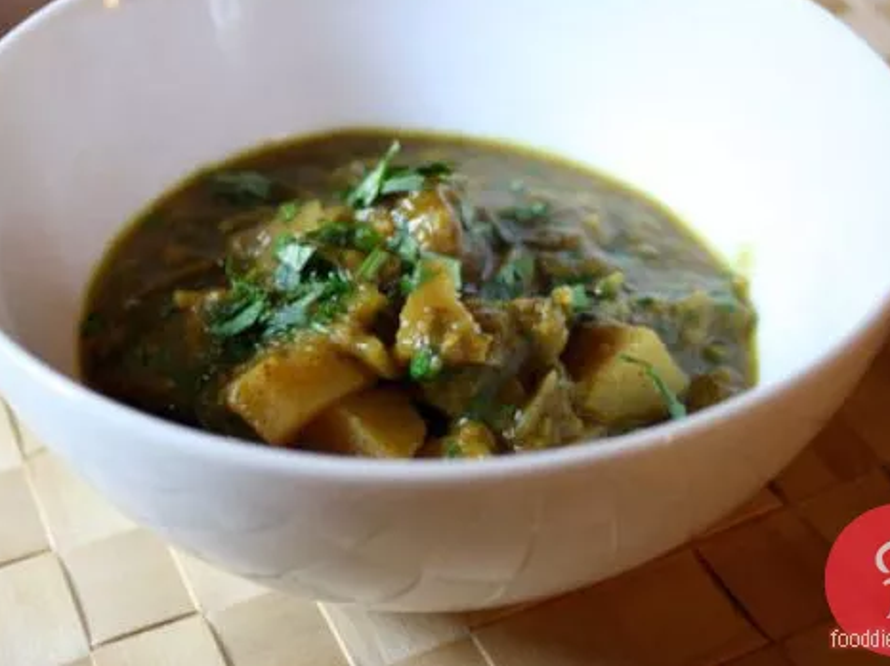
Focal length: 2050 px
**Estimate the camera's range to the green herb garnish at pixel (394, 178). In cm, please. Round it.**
About 39 centimeters

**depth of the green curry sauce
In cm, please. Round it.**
About 35 centimeters

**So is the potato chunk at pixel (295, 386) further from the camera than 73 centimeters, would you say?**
No

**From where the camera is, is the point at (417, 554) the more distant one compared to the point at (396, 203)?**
No

